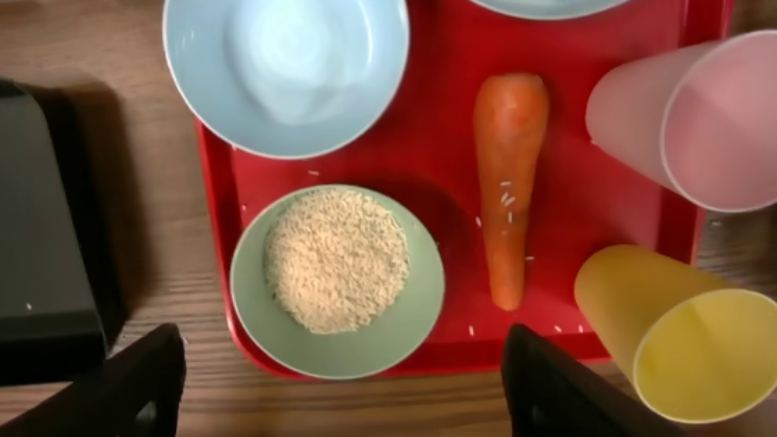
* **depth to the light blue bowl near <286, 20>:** 0.258 meters
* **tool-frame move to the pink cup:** 0.158 meters right, then 0.017 meters up, then 0.130 meters forward
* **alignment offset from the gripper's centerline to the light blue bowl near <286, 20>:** 0.035 meters left, then 0.046 meters up
